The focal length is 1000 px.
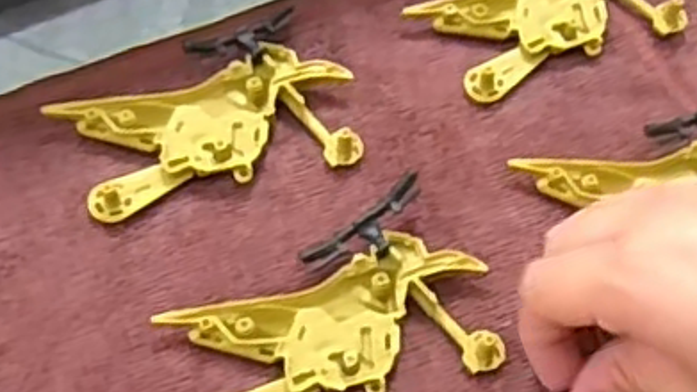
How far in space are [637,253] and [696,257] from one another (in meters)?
0.016

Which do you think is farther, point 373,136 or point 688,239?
point 373,136

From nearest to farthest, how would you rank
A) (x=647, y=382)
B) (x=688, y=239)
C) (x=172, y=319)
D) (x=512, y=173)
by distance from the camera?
(x=688, y=239) → (x=647, y=382) → (x=172, y=319) → (x=512, y=173)

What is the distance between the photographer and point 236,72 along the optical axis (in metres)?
0.374

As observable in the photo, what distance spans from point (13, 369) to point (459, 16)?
0.688 feet

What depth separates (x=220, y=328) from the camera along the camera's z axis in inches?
12.88

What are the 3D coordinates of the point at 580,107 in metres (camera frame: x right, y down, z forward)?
(0.089, -0.034, 0.384)

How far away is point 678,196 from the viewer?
0.270 m

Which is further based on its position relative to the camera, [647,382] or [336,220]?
[336,220]

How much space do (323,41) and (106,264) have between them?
121 mm

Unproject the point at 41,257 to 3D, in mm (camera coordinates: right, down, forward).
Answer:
(-105, 21, 345)

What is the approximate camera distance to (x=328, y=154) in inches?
14.32

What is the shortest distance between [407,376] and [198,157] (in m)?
0.107

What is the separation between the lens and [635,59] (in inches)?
15.57

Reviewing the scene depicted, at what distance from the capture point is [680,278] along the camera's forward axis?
25.0 cm

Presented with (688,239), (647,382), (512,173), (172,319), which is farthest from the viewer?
(512,173)

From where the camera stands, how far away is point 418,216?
0.354 meters

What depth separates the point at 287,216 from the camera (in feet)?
1.168

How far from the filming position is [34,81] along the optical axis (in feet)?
1.265

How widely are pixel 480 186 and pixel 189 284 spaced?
0.362ft

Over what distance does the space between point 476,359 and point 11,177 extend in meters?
0.176

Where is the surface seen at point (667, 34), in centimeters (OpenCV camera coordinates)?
(12.9, -6.5, 40.3)

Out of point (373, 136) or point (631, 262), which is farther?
point (373, 136)
